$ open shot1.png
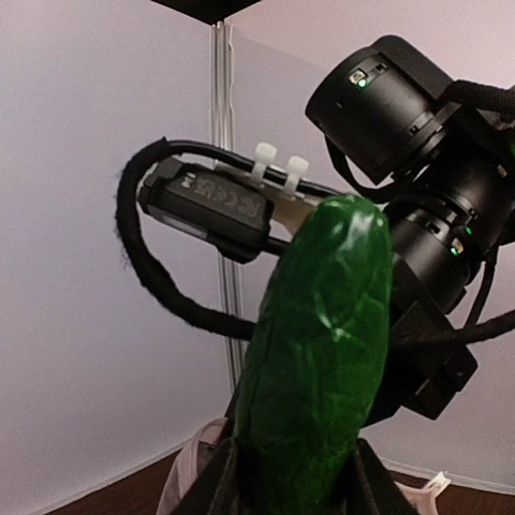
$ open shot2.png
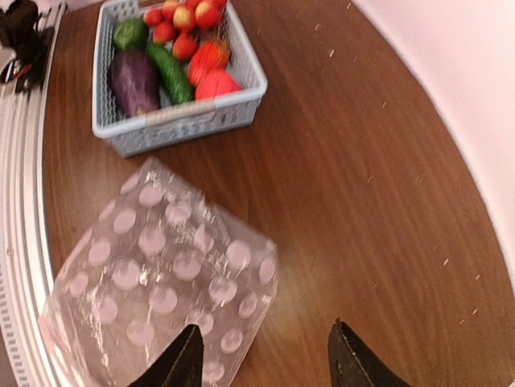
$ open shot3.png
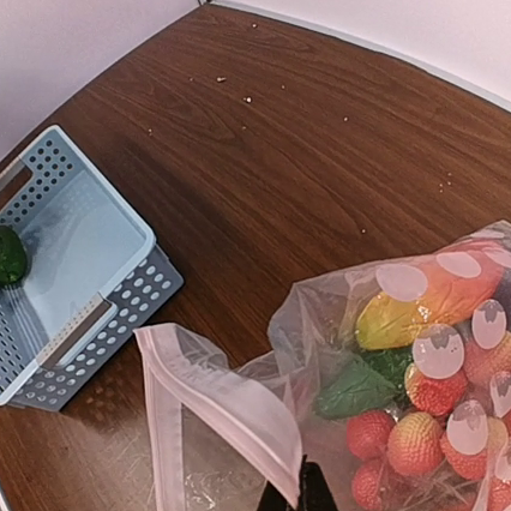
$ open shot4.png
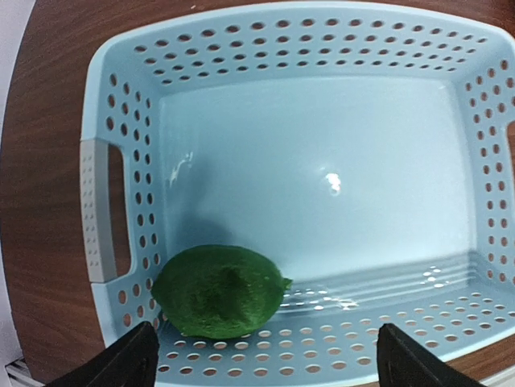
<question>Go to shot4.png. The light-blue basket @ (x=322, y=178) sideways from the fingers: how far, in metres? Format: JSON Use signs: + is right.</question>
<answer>{"right_m": 0.041}</answer>
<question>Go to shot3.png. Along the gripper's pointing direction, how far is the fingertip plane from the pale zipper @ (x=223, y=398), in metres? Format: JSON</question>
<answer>{"value_m": 0.011}</answer>
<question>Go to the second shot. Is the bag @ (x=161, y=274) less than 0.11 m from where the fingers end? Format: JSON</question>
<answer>{"value": false}</answer>
